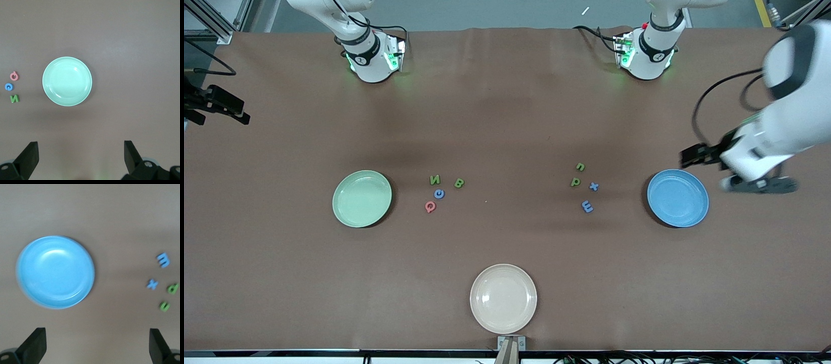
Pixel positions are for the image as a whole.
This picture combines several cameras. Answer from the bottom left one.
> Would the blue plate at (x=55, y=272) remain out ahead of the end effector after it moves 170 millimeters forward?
yes
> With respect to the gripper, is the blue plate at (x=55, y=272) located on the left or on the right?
left
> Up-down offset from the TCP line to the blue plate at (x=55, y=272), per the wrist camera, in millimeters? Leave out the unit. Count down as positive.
-33
